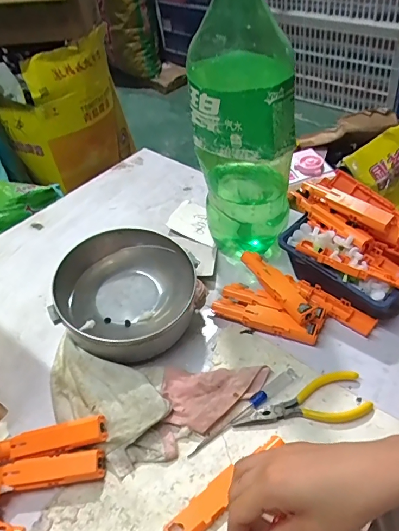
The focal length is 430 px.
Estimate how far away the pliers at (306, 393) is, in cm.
40.7
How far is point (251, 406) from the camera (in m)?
0.406
